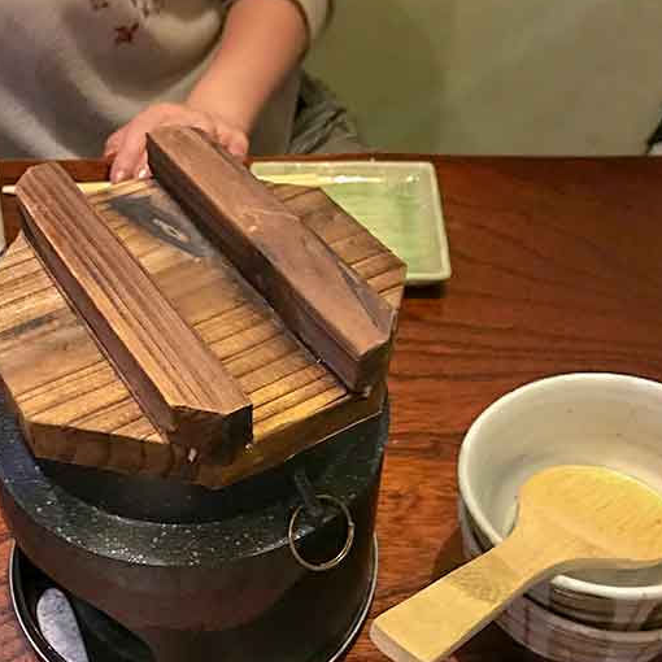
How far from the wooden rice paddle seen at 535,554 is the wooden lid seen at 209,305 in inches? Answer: 6.2 in
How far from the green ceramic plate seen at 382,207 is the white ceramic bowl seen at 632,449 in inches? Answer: 10.2 in
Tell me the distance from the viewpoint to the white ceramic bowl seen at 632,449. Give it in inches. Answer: 27.3 in
